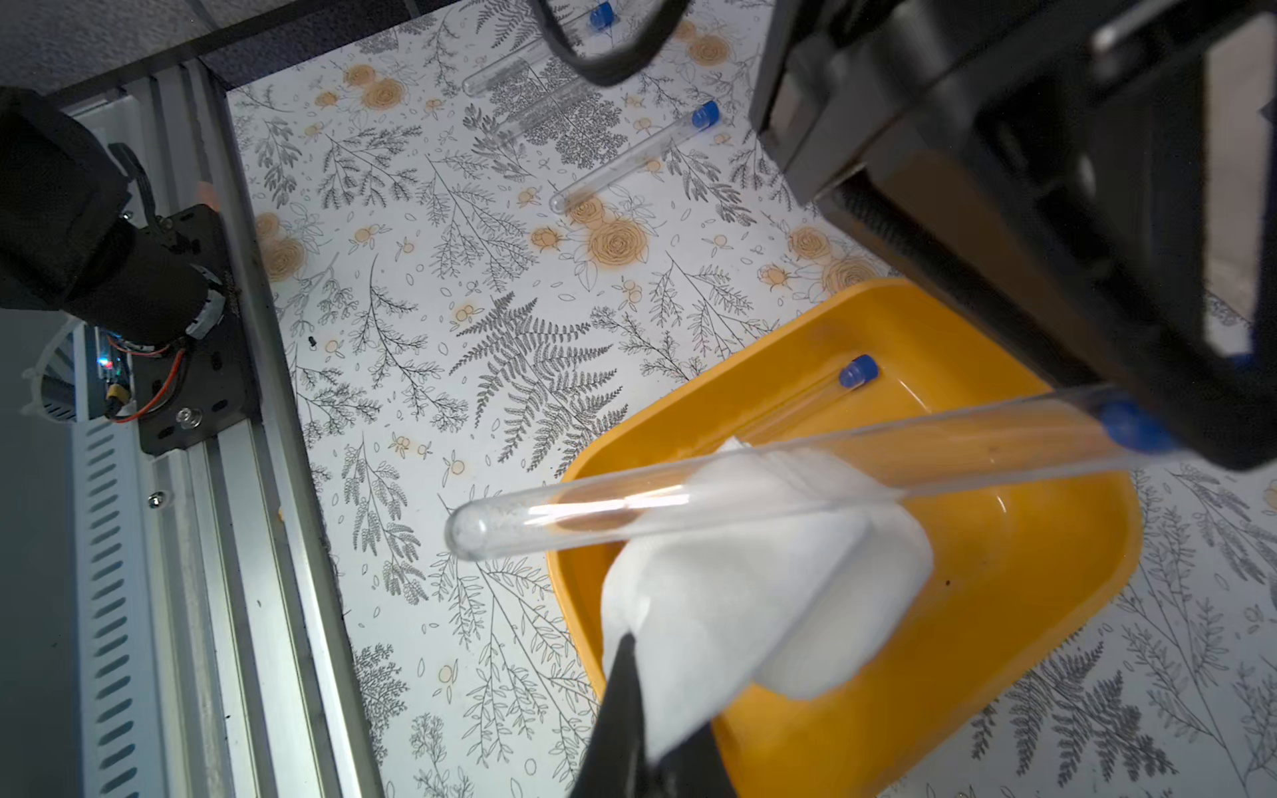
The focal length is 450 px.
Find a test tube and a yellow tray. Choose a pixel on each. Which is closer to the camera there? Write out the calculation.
Test tube: at (702, 118), depth ≈ 36.7 cm
Yellow tray: at (1035, 546), depth ≈ 23.3 cm
Comparison: 23.3 < 36.7
Closer to the camera: yellow tray
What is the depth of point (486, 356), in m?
0.309
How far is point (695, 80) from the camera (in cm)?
40.1
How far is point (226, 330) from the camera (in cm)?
32.0
